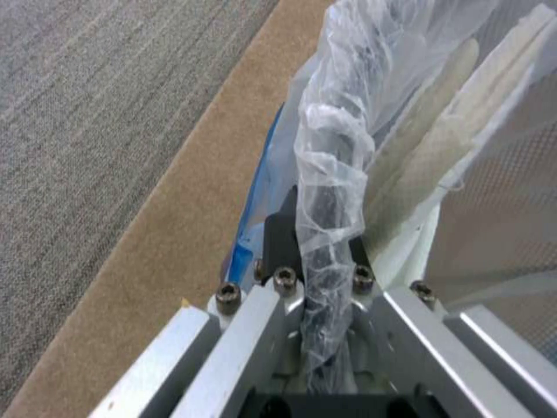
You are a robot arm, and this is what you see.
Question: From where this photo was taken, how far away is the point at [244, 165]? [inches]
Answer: 19.2

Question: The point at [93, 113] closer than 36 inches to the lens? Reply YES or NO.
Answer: YES

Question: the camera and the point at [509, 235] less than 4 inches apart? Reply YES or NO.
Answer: NO

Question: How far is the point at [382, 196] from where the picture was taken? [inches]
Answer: 5.9

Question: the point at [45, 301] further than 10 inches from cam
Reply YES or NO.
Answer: YES

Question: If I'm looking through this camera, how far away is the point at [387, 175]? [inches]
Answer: 5.8

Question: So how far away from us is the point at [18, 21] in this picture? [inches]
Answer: 20.9

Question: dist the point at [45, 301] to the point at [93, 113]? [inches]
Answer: 9.7

